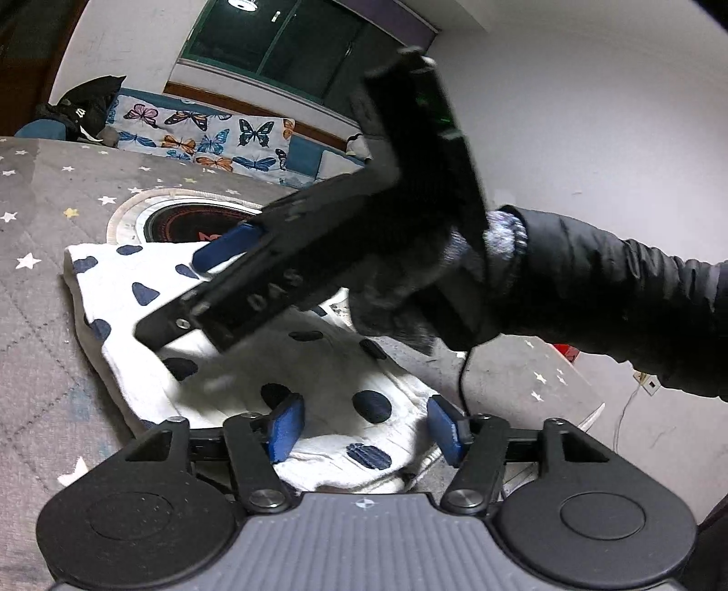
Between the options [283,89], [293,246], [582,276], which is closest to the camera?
[293,246]

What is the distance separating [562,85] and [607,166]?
2.434 feet

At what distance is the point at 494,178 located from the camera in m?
2.111

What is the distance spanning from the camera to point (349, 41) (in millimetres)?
2258

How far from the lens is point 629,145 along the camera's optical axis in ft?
4.416

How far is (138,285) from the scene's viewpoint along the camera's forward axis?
17.0 centimetres

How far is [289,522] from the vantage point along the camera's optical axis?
5.1cm

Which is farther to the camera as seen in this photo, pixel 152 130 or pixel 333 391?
pixel 152 130

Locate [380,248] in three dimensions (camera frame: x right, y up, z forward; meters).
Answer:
(0.007, 0.032, 0.151)

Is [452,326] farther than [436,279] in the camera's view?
Yes

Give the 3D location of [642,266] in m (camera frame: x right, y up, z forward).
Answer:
(0.209, 0.041, 0.191)

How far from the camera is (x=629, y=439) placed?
1333 millimetres

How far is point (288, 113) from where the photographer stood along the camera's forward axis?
7.632ft

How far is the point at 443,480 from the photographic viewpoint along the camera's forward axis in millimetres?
203

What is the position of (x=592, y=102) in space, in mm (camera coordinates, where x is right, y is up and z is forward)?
(1476, 1419, 1493)

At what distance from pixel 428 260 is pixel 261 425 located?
0.109 m

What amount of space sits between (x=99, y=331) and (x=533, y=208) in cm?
225.5

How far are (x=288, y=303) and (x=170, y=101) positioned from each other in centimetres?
201.2

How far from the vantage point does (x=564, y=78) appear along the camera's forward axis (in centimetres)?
161.4

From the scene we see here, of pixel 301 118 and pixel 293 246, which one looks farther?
pixel 301 118

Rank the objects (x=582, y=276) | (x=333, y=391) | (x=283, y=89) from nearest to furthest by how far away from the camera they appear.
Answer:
1. (x=333, y=391)
2. (x=582, y=276)
3. (x=283, y=89)

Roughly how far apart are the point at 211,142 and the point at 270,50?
128.5 centimetres

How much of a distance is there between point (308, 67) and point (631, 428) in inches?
137.64
